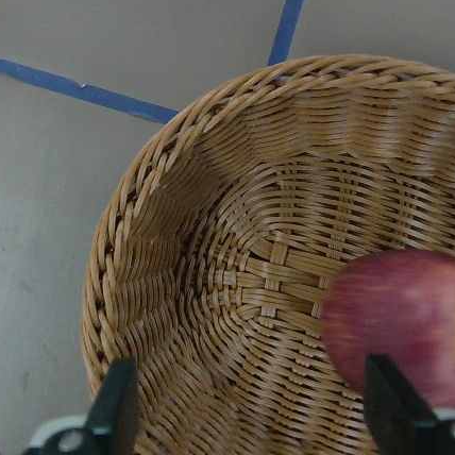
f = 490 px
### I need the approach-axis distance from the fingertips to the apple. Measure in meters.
0.058

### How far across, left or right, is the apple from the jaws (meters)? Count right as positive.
0.080

